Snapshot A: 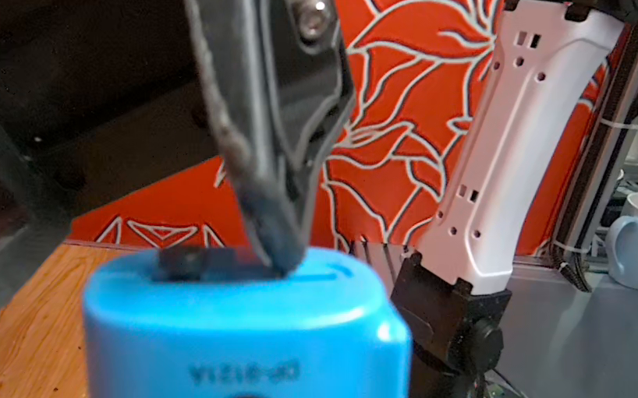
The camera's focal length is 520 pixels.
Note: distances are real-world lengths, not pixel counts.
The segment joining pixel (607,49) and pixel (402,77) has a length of 349 mm.
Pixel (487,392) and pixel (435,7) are 426 mm apart.
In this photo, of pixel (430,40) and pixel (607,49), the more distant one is pixel (430,40).
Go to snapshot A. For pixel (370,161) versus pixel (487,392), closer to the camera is pixel (487,392).
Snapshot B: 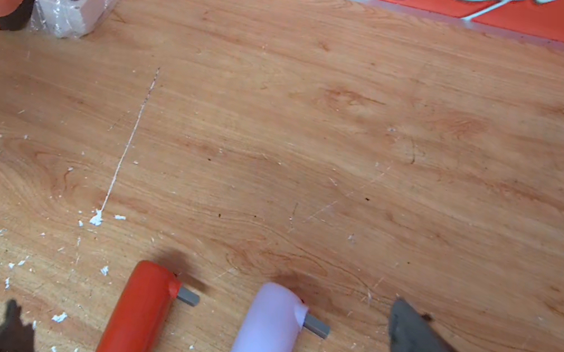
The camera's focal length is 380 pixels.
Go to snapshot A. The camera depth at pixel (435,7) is 694 mm.
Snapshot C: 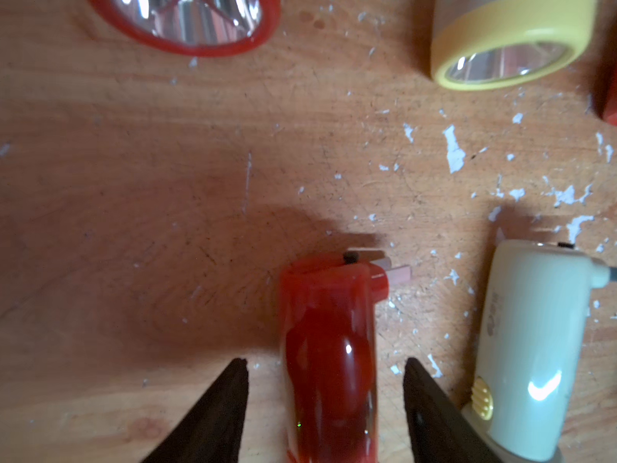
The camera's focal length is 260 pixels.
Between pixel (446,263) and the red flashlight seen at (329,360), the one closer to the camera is the red flashlight seen at (329,360).
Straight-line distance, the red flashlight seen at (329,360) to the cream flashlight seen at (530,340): 96 mm.
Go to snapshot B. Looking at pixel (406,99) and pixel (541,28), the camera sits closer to pixel (406,99).
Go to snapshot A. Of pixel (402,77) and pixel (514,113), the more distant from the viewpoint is pixel (402,77).
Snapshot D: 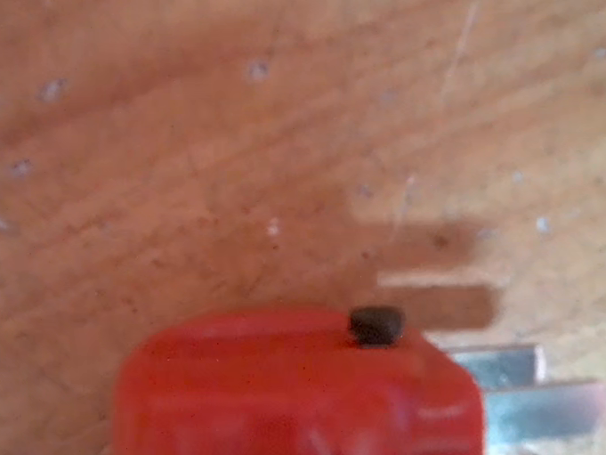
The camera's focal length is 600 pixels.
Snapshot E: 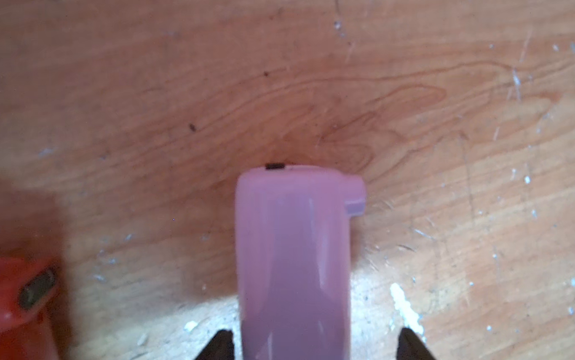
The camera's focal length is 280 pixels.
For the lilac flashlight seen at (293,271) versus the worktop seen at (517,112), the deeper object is the worktop.
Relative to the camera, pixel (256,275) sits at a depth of 82 mm.
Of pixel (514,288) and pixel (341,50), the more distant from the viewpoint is pixel (514,288).
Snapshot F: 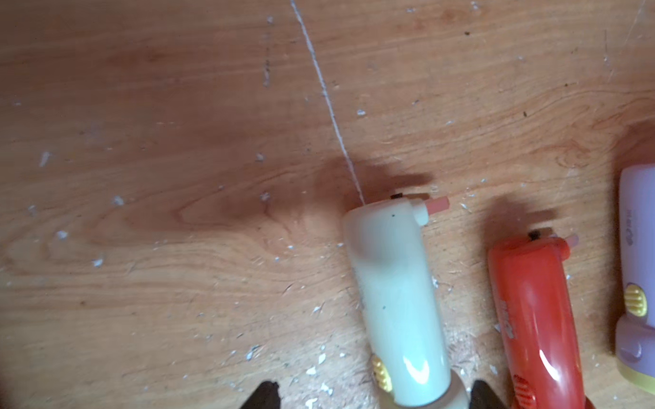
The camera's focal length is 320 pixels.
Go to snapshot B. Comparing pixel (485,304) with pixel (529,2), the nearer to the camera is pixel (485,304).
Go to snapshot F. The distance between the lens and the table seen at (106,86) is 159 mm.
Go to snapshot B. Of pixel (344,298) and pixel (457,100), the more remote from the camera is pixel (457,100).
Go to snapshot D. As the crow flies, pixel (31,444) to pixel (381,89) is 66 mm.
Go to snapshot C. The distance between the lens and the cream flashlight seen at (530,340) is 110 mm.
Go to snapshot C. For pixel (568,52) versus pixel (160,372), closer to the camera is pixel (568,52).
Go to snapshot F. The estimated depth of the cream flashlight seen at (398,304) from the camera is 140 mm.
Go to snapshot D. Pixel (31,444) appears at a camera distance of 81 mm.
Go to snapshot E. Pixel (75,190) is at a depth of 103 mm.
